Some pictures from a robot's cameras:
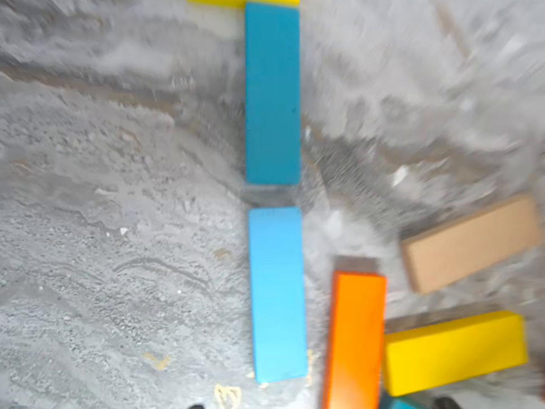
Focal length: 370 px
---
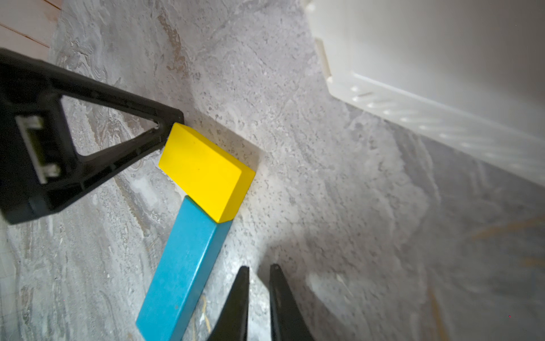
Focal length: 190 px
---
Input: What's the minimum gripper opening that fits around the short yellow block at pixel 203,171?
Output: About 1.2 inches.
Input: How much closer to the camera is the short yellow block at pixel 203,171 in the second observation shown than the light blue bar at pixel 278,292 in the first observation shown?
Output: 3.7 inches.
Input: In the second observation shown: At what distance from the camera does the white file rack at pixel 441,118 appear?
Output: About 2.8 inches.
